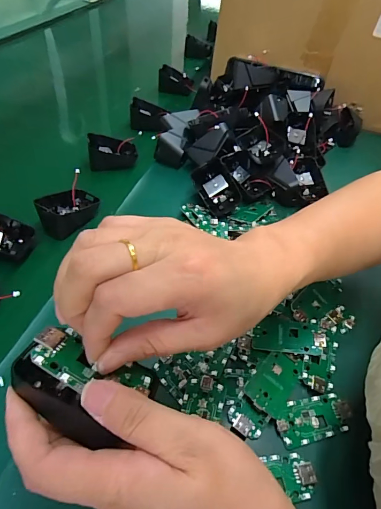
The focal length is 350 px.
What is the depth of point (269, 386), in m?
0.28
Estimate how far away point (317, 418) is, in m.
0.27
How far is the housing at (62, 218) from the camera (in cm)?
40.2
